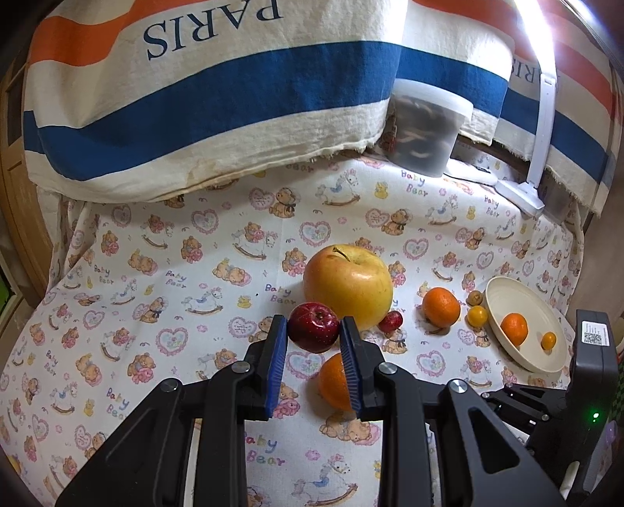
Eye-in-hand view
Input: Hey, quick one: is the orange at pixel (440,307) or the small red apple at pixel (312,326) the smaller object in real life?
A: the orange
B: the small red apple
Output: B
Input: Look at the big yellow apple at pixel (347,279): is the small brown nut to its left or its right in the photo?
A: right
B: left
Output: A
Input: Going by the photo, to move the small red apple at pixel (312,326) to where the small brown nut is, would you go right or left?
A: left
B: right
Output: B
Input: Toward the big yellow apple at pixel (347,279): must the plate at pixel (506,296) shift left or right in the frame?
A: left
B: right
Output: A
